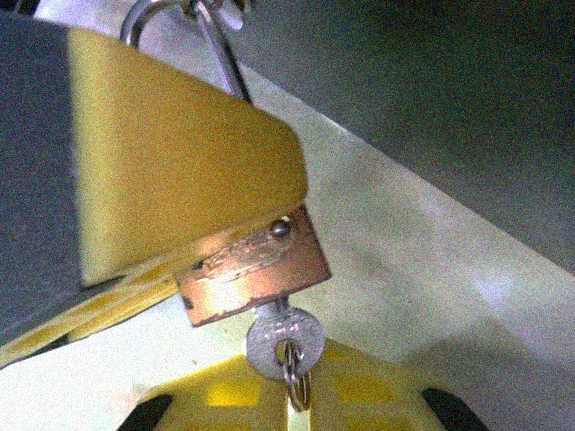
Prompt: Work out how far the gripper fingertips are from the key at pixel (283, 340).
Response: 0.027 m

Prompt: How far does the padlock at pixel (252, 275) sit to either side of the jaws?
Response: left: 0.009 m

